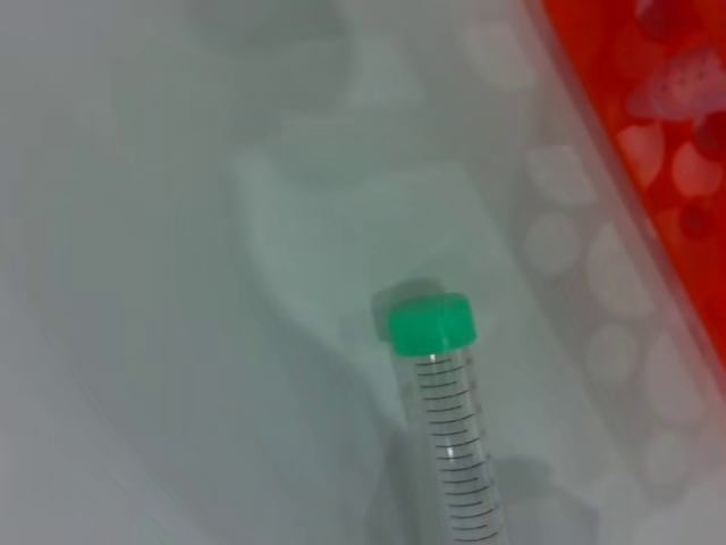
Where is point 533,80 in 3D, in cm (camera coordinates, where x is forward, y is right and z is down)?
(18.8, 4.8, -5.3)

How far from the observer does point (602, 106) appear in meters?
0.18

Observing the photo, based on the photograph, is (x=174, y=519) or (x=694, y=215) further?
(x=694, y=215)

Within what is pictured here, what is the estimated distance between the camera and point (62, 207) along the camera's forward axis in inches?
6.27

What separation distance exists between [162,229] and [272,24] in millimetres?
57

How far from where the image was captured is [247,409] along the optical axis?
0.17 m

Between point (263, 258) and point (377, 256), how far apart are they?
0.097ft

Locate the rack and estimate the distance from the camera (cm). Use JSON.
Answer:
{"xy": [669, 136], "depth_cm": 18.7}

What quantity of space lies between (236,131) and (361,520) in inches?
4.15

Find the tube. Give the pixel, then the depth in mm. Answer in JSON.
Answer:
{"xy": [448, 421], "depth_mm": 176}

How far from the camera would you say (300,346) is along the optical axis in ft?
0.58

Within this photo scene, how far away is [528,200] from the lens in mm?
190

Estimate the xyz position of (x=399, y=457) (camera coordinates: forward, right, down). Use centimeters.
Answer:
(18.5, 1.2, 4.9)

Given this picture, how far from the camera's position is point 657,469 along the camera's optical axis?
0.678 ft

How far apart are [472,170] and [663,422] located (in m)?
0.10

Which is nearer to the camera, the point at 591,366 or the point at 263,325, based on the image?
the point at 263,325

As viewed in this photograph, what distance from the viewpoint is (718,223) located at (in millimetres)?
194

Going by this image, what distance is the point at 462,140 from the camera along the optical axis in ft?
0.60
